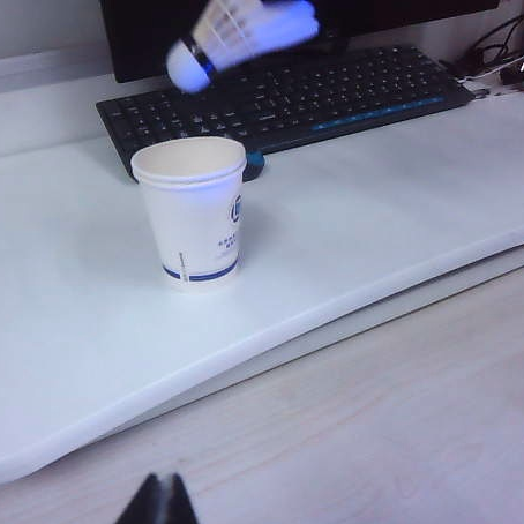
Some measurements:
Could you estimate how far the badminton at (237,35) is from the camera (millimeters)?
About 308 mm.

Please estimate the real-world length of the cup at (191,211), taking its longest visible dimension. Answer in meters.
About 0.096 m.

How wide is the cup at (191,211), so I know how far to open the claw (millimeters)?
About 61 mm.

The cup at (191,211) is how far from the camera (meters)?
About 0.323 m.

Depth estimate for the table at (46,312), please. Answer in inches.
About 14.3 in.

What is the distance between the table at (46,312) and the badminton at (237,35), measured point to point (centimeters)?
About 21.8 cm.

